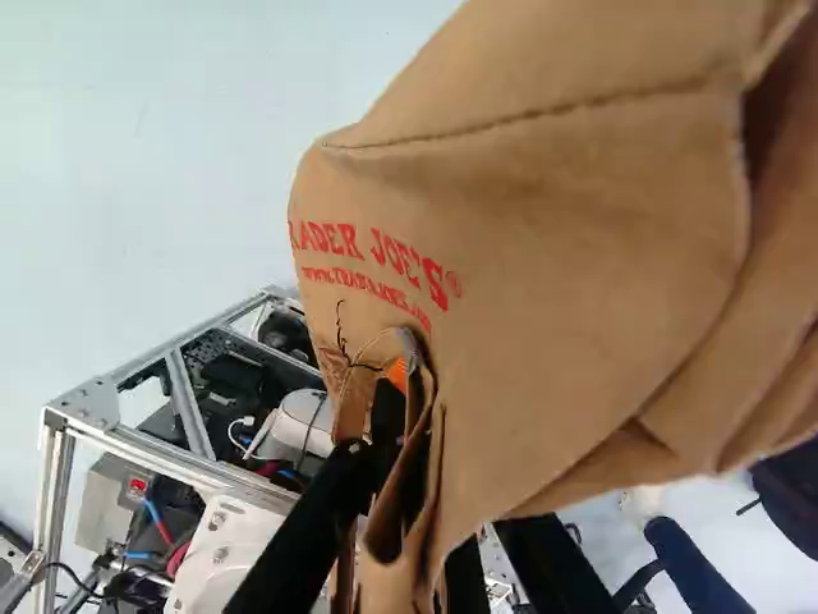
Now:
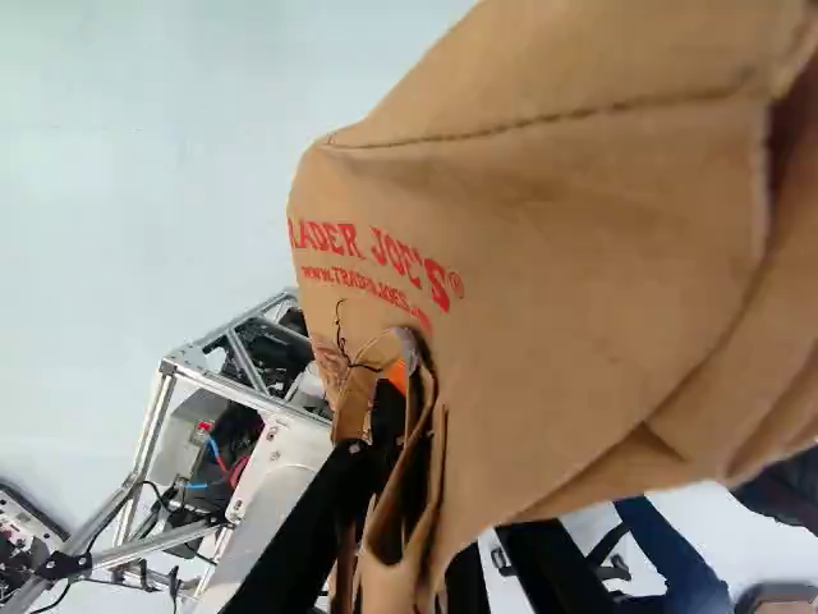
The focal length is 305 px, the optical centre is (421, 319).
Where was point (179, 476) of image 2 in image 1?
[113, 542]
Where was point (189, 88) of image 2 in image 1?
[151, 32]
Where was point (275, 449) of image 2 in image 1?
[219, 545]
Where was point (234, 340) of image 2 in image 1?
[176, 367]
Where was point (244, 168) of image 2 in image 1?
[218, 133]
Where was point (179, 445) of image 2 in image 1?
[106, 507]
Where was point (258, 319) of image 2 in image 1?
[221, 331]
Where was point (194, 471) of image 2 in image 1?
[132, 537]
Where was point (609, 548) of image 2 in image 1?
[639, 589]
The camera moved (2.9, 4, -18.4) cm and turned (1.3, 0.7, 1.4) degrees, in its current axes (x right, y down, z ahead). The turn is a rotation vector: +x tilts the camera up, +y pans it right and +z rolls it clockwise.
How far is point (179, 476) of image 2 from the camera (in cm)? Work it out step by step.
Same point in image 1: (113, 542)
Lens distortion: too large to triangulate
Depth by eye ≈ 61.1 cm
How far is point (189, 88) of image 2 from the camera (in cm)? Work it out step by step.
Same point in image 1: (151, 32)
Lens distortion: too large to triangulate
Depth by eye ≈ 81.2 cm
